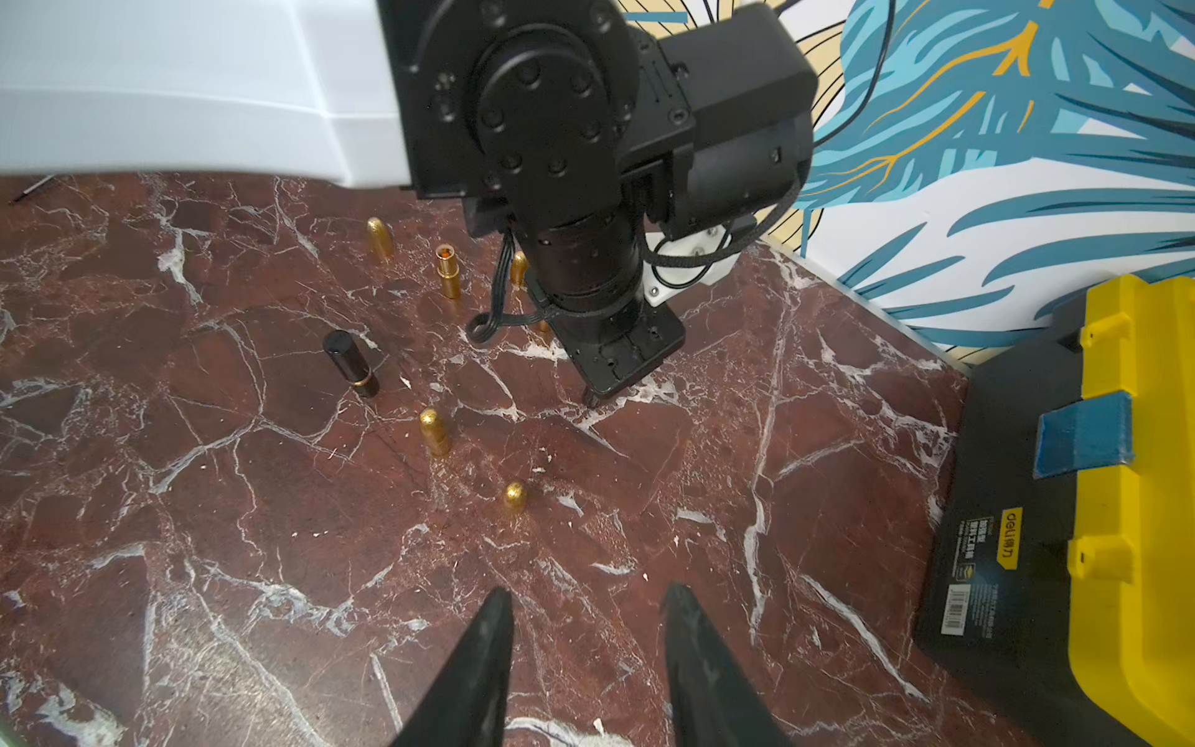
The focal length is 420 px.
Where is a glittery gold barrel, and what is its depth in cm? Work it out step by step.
Location: (445, 255)
Edge pixels: (445, 244), (452, 298)
Apparent span = √((452 - 445)² + (298 - 244)²) = 54 px
True span ≈ 5.3 cm
Depth = focal length · true span / apparent span = 420 · 5.3 / 54 = 41.2 cm
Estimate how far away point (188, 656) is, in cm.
28.4
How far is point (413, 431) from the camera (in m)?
0.37
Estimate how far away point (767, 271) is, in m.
0.52
